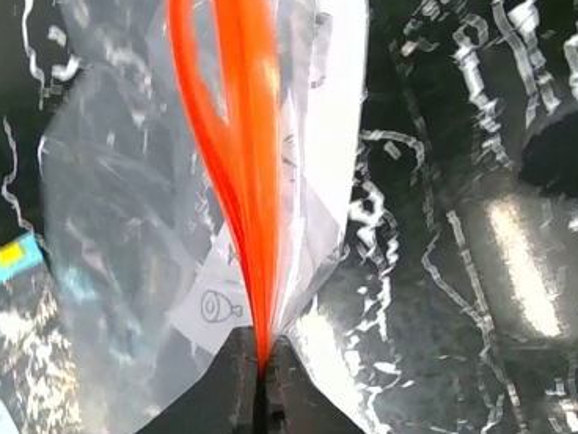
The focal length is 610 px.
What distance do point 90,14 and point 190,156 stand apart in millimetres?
106

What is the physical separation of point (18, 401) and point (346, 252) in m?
0.206

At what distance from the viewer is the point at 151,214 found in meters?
0.355

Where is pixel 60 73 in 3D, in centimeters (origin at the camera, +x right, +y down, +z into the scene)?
(-13.3, -8.3, 36.1)

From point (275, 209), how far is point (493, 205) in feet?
0.947

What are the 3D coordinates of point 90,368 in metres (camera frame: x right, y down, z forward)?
(-0.113, 0.086, 0.338)

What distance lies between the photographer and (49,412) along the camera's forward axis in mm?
331

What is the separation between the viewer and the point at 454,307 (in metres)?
0.370

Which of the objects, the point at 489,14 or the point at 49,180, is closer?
the point at 49,180

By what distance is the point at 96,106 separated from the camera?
0.361m

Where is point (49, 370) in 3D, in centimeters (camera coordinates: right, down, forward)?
(-13.5, 8.6, 33.5)

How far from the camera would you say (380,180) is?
0.376 meters

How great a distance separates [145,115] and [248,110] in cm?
26.1

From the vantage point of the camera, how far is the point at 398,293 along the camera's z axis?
14.44 inches

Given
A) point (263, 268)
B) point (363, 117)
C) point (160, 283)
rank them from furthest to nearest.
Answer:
point (363, 117)
point (160, 283)
point (263, 268)

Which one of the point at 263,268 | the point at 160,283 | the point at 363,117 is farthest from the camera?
the point at 363,117

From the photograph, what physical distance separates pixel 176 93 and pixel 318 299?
14.7cm

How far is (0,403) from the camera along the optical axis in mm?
329

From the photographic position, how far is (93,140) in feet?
1.173

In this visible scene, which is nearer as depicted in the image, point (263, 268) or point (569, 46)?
point (263, 268)

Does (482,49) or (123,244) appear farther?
(482,49)

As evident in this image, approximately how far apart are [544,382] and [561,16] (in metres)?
0.232

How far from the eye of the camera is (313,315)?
1.173ft
